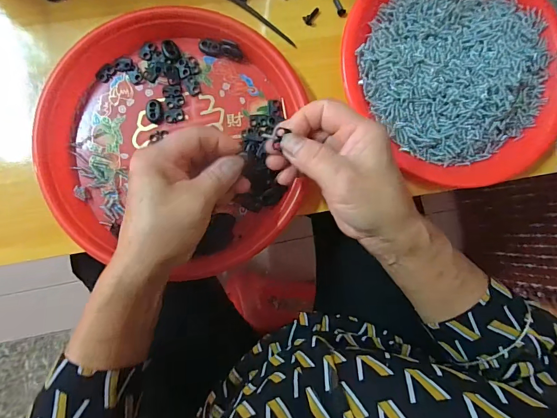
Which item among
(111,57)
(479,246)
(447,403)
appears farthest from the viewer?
(479,246)

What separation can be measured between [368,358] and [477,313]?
0.099 metres

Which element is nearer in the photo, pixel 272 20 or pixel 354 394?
pixel 354 394

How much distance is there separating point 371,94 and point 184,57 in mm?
181

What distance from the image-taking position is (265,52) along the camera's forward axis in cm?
32.5

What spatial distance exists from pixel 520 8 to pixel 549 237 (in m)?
0.505

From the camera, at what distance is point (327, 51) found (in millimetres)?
348

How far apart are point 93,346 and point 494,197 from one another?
80.1 centimetres

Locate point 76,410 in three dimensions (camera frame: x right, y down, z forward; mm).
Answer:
(-132, 131, 244)

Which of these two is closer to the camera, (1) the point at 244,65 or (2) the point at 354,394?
(2) the point at 354,394

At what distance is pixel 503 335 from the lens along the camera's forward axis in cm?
29.1

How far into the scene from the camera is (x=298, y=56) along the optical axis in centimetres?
34.8

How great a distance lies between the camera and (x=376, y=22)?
341 mm

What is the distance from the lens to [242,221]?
13.39 inches

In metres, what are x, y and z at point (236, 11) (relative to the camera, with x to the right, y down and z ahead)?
(-0.041, -0.195, 0.342)

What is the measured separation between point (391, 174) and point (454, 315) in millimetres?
140

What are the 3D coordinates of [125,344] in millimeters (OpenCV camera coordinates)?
(-105, 92, 252)

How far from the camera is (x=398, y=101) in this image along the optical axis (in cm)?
33.5

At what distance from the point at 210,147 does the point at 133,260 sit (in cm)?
9.3

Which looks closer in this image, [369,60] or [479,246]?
[369,60]

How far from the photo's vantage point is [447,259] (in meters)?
0.270

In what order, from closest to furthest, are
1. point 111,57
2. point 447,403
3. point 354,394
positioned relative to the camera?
point 447,403 < point 354,394 < point 111,57

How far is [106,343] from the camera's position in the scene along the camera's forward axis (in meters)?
0.244
